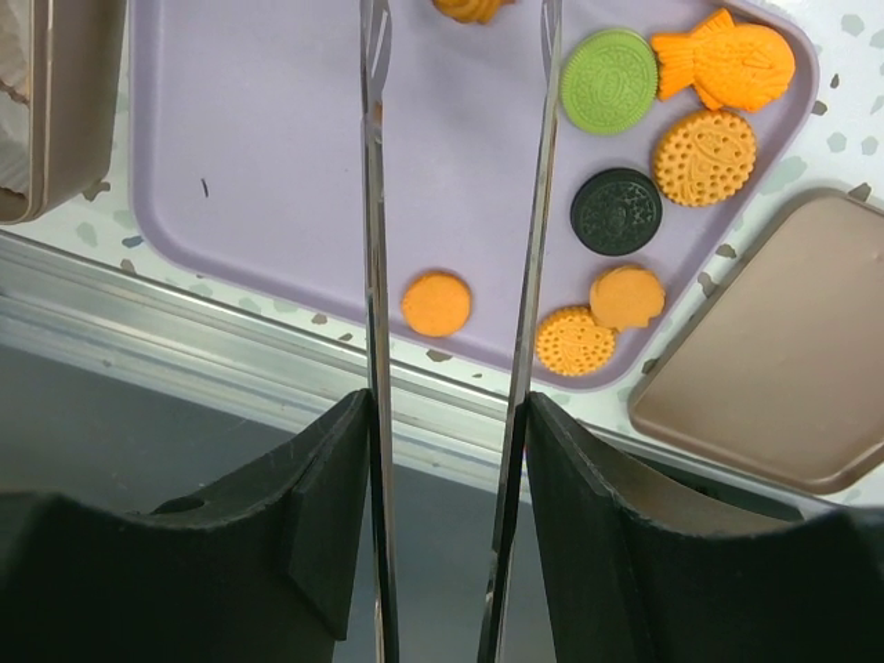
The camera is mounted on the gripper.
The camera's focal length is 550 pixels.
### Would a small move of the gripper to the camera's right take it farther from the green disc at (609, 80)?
No.

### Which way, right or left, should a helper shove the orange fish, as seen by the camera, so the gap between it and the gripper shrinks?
Left.

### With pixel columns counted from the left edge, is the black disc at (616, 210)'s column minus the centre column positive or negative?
Positive.

